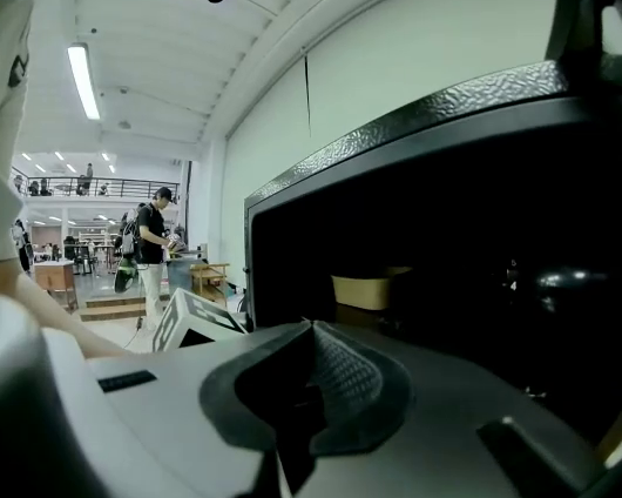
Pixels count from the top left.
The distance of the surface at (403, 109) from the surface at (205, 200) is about 283.1 cm.
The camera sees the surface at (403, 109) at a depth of 8.1 cm.
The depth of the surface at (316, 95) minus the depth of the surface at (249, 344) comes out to 89.4 cm.
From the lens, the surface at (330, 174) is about 13.2 cm away.
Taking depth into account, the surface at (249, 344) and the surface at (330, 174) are 12.6 cm apart.
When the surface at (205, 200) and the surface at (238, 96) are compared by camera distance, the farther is the surface at (205, 200).
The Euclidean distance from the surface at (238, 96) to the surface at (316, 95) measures 120.6 cm.
